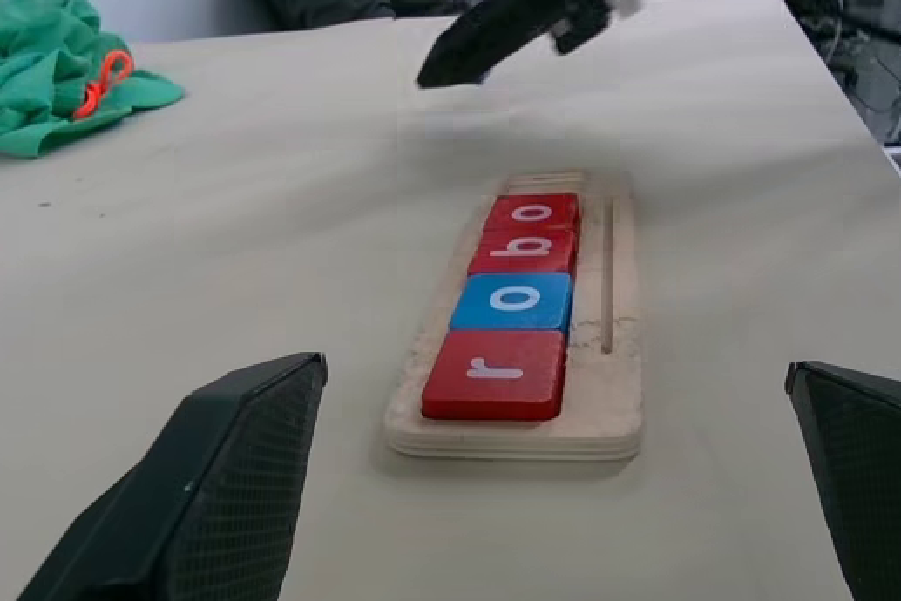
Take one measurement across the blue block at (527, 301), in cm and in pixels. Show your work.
Physical size ≈ 3.3 cm
Opposite edges: (459, 299), (571, 303)
Size in pixels = √((571 − 459)² + (303 − 299)²) = 112 px
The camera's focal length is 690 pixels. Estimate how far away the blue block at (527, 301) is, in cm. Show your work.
Depth = focal length × physical size / size in pixels = 690 × 3.3 / 112 = 20.3 cm
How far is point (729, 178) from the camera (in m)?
0.289
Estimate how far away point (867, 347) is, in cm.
18.9
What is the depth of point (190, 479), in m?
0.063
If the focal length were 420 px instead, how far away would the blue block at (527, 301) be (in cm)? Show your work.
Depth = focal length × physical size / size in pixels = 420 × 3.3 / 112 = 12.4 cm
